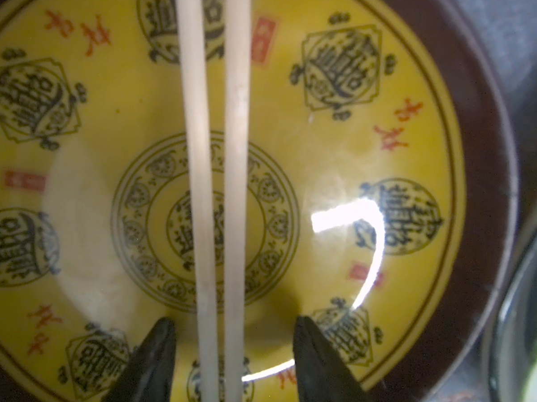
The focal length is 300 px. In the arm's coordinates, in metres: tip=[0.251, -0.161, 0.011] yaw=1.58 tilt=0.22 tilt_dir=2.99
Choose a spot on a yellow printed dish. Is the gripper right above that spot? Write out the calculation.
Yellow printed dish: pixel (43, 167)
Where the gripper would land: (233, 329)
Gap right in the image ≈ -0.051 m
Gap up in the image ≈ 0.050 m
Image right, in the arm's axes = (cos(yaw), sin(yaw)) = (cos(1.58), sin(1.58)) = (-0.009, 1.000)
Image up, in the arm's axes = (-sin(yaw), cos(yaw)) = (-1.000, -0.009)
Move = gap right * image right + gap up * image up = -0.051 * (-0.009, 1.000) + 0.050 * (-1.000, -0.009) = (-0.050, -0.051) m
Target = tip + move = (0.251, -0.161) + (-0.050, -0.051) = (0.201, -0.212) m
Length of the move = sqrt((-0.050)^2 + (-0.051)^2) = 0.071 m
Lined up (within 0.02 m)? 0.071 >= 0.02, so no
